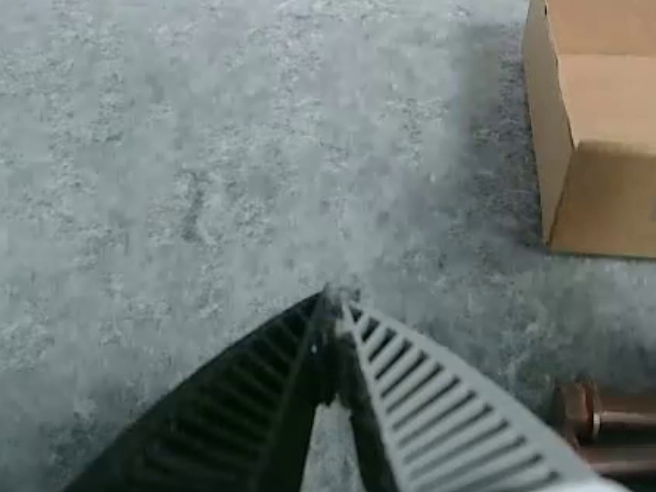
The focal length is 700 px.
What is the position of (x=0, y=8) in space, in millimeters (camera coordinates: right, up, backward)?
(-190, 138, -416)

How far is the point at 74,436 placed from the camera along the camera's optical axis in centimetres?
22.6

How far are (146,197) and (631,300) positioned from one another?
0.195 m

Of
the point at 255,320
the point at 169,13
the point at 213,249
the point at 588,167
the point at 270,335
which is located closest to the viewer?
the point at 270,335

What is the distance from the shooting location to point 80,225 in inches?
11.39

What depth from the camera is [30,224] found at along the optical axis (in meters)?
0.291

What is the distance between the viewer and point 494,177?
0.973 ft

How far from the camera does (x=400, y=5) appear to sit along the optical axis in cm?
40.4

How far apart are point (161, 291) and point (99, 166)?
0.270 feet

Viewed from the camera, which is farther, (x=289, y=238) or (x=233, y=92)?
(x=233, y=92)

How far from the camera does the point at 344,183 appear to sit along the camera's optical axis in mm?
299

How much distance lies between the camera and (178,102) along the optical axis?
345mm

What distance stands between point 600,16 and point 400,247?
0.169m

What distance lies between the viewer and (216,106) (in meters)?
0.342

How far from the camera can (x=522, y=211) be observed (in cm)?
28.2

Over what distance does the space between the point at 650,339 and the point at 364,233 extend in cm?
11.0

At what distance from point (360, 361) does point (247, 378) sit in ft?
0.056

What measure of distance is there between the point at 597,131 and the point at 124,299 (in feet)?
0.696

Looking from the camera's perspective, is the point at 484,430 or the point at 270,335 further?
the point at 270,335

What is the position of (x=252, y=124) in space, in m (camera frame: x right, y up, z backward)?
(-0.036, 0.057, -0.331)

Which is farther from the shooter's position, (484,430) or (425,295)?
(425,295)

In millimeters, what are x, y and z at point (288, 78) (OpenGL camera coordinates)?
(-20, 85, -355)

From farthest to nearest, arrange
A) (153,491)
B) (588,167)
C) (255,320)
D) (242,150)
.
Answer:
1. (242,150)
2. (255,320)
3. (588,167)
4. (153,491)
